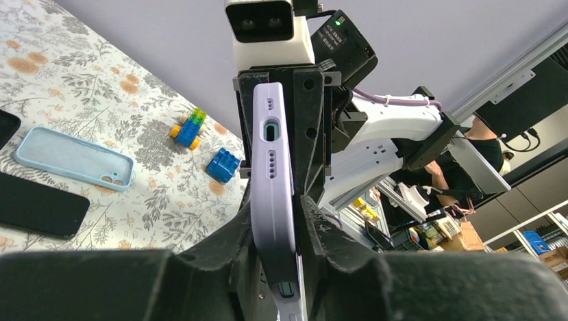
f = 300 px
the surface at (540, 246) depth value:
305.5 centimetres
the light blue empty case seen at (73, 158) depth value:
46.4 centimetres
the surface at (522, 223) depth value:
329.7 centimetres
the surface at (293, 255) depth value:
9.1 centimetres
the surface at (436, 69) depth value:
71.5 centimetres
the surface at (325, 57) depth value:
27.1 centimetres
